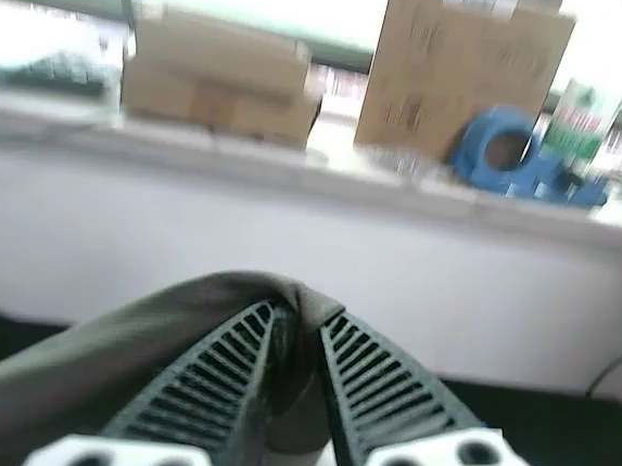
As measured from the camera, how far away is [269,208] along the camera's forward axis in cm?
57.2

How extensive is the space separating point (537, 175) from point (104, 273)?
52.2 cm

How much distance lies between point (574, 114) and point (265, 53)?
35.7 cm

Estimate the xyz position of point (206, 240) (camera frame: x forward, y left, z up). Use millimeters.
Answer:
(588, 124, -8)

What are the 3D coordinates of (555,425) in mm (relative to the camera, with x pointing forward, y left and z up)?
(610, -300, -237)

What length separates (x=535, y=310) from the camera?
62.4cm

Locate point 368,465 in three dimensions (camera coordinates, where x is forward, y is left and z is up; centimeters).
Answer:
(7.5, -0.9, -3.5)

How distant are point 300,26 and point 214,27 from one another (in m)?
0.240

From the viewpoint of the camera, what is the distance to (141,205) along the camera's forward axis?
0.566 meters

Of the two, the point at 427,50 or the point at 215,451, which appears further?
the point at 427,50

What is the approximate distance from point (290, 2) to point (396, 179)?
31.5 centimetres

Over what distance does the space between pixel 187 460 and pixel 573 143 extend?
0.610 metres

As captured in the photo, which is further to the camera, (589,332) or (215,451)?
(589,332)

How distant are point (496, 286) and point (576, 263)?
97 mm

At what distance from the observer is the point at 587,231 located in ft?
1.873

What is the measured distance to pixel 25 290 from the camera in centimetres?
60.7

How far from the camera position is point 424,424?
0.087 metres

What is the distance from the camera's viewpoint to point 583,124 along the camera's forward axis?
1.824 feet

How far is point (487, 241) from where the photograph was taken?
1.917ft

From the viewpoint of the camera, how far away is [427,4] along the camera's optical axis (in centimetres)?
50.5

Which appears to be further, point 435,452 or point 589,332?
point 589,332
